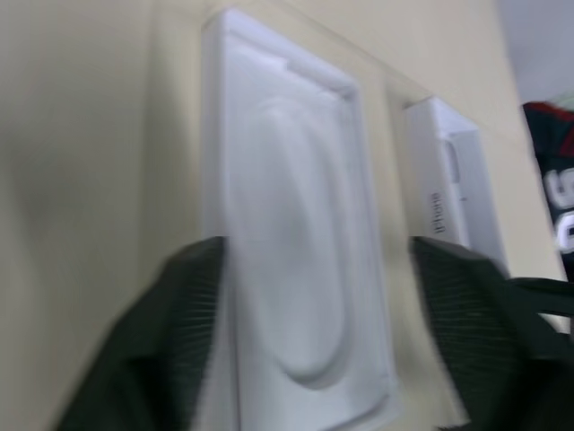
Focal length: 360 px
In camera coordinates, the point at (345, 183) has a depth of 7in.
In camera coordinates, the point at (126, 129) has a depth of 5in.
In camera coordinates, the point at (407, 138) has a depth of 11in.
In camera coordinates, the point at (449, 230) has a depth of 10in.
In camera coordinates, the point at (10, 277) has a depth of 4in.
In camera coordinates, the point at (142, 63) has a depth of 5in.
